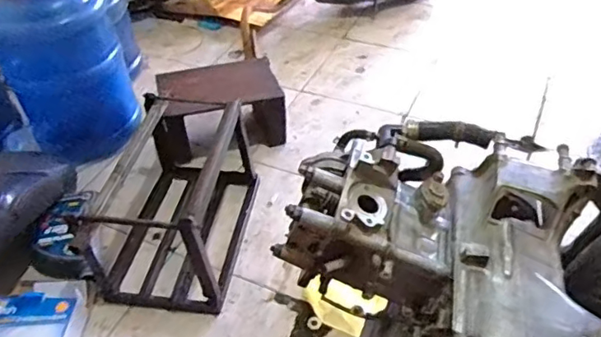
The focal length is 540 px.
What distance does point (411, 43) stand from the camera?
5.824 feet

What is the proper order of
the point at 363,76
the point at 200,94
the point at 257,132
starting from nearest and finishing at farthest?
1. the point at 200,94
2. the point at 257,132
3. the point at 363,76

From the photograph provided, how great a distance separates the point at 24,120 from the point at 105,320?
0.68m

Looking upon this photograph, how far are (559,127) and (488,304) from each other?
3.285ft

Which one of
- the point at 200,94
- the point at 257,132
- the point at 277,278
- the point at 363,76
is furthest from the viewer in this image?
the point at 363,76

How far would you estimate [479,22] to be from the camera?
1.88 m

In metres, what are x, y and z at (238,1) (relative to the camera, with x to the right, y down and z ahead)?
(-0.231, -0.622, 2.011)

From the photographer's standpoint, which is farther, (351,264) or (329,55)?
(329,55)

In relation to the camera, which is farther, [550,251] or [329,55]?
[329,55]

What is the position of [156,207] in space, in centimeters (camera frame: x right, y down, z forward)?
(-33.3, 9.1, 125.5)

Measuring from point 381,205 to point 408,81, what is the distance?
1044 millimetres

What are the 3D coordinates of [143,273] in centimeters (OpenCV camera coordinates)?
(-32.1, 21.5, 110.9)

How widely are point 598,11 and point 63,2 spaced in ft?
5.56

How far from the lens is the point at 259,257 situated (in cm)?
111.1

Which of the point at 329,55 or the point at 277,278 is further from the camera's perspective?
the point at 329,55

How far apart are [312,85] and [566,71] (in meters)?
0.74

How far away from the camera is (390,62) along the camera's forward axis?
66.11 inches

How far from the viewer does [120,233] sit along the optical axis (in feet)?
3.94

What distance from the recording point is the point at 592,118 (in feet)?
4.61

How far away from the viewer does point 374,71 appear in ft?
5.38

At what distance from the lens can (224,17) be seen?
6.388 feet

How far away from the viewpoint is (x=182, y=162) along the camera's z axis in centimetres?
131.6

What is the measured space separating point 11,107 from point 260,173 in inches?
26.66
